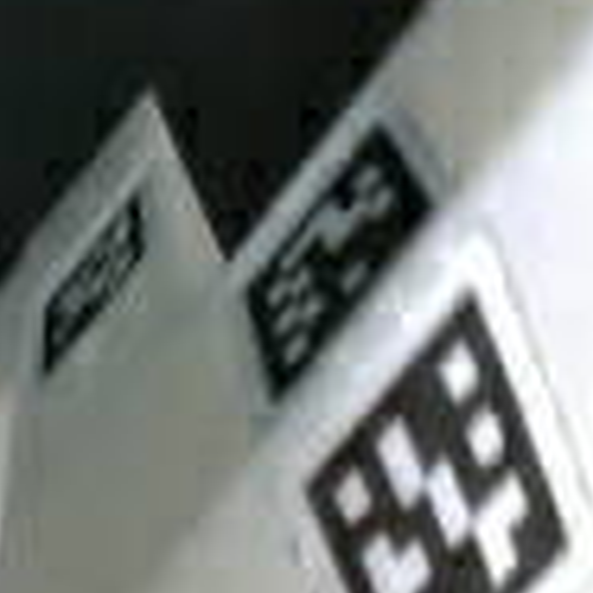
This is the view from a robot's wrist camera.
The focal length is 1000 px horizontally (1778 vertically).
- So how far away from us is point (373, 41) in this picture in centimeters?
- Depth: 19.8 centimetres.
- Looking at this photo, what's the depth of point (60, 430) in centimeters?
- The camera is 14.0 centimetres from point (60, 430).
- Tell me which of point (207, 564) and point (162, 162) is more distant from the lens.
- Point (162, 162) is further.
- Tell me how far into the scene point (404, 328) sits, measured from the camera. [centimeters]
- About 10.2 centimetres from the camera.
